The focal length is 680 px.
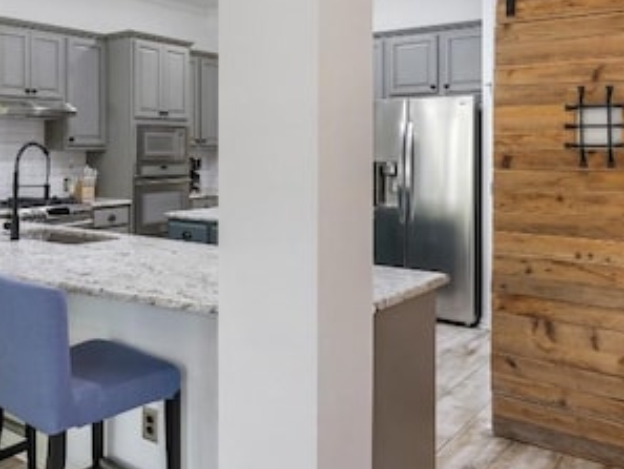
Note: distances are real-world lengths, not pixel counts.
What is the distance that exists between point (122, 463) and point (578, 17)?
107 inches

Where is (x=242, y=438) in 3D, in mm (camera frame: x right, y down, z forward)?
(-202, 557, 1929)

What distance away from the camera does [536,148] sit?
3357mm

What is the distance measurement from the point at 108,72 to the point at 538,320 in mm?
4240

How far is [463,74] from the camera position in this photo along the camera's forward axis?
5.93 meters

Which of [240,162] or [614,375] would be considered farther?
[614,375]

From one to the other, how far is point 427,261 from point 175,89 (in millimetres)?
2801

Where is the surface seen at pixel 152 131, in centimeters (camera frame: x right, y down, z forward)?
(-149, -96, 611)

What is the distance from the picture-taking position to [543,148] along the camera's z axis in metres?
3.34

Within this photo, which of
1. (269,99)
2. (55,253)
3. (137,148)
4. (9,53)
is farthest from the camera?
(137,148)

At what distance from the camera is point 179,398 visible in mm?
2331

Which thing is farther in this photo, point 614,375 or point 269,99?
point 614,375

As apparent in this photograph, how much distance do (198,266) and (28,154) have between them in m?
3.75

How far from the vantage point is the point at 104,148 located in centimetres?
603

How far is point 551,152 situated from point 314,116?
6.32ft

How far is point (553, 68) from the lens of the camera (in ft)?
10.8

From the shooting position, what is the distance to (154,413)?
2485 millimetres

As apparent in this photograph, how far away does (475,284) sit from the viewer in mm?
5484

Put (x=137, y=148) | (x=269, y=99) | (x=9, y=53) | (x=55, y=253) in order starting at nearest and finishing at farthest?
(x=269, y=99)
(x=55, y=253)
(x=9, y=53)
(x=137, y=148)

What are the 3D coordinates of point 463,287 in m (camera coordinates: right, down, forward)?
(1.09, 0.37, 5.47)

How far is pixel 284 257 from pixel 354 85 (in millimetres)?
515

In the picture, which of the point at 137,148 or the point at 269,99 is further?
the point at 137,148

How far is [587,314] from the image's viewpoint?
3307mm
